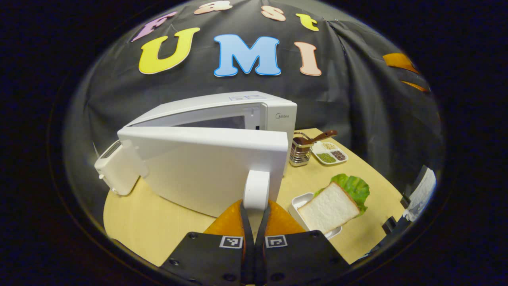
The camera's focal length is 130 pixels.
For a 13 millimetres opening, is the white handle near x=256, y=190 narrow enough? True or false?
false
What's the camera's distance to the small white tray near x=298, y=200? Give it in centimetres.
The small white tray near x=298, y=200 sits about 29.8 centimetres away.
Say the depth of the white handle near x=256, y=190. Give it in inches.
The depth is 4.7 inches.
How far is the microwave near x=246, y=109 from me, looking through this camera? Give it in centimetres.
The depth is 27.0 centimetres.
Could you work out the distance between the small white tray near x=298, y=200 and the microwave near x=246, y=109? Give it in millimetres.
Approximately 295 millimetres.
